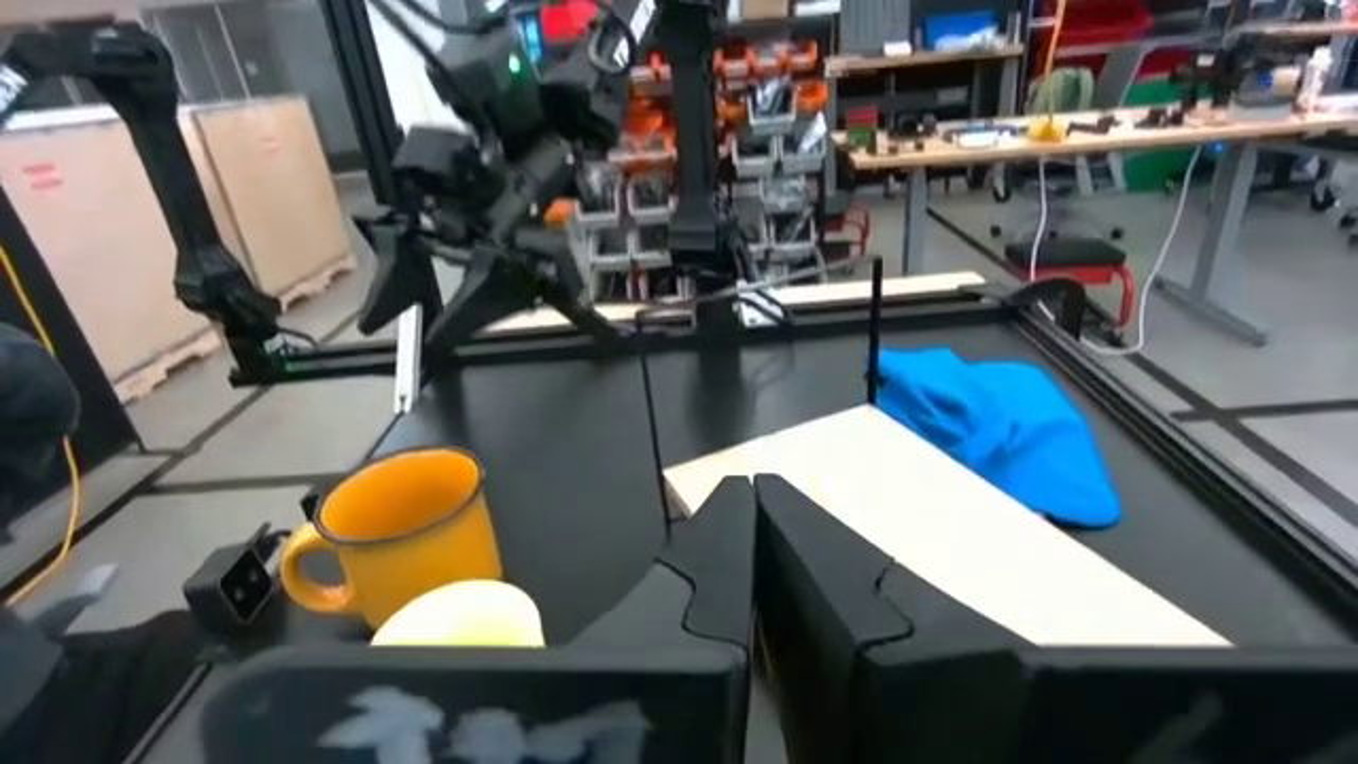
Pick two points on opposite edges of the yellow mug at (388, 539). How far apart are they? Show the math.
Real size ≈ 14.6 cm
Endpoints: (283, 584), (484, 499)
Apparent size = √((484 - 283)² + (584 - 499)²) = 218 px
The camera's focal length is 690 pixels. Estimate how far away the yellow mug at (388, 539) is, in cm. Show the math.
Distance from the camera = focal length × real size / apparent size = 690 × 14.6 / 218 = 46.2 cm
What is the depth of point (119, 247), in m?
2.715
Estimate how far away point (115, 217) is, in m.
2.698
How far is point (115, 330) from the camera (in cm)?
269.0
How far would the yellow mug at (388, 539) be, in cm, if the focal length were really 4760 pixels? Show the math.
Distance from the camera = focal length × real size / apparent size = 4760 × 14.6 / 218 = 318.8 cm
